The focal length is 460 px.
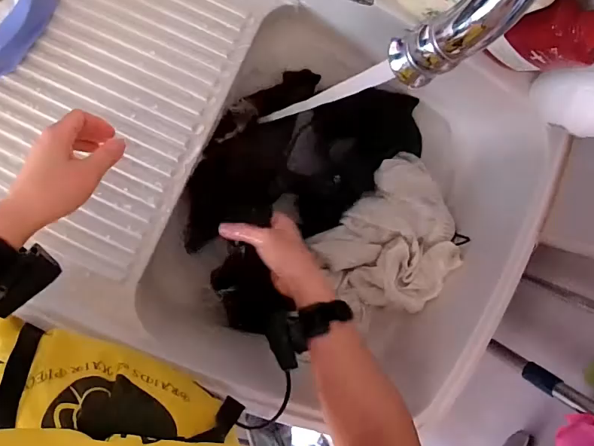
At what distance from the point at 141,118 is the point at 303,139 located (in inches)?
9.84

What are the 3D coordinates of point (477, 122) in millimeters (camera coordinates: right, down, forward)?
(279, -140, 657)

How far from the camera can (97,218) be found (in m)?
0.47

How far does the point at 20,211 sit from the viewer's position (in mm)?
305

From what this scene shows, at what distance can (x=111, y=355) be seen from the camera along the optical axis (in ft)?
1.30

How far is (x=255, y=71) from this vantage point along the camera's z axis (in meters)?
0.64

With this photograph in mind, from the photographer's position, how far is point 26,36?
405mm

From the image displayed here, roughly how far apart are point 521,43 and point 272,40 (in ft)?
1.16

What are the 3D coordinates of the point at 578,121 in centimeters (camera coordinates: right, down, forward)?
(34.4, -10.2, 47.3)

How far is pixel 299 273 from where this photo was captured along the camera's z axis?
0.51 m

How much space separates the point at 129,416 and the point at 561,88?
22.26 inches

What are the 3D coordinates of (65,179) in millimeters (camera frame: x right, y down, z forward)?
(-180, -31, 328)

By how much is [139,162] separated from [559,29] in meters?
0.47

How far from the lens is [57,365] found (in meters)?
0.35

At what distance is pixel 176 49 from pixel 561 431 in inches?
25.59

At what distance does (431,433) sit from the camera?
648 mm

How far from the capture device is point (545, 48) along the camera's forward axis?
0.41m
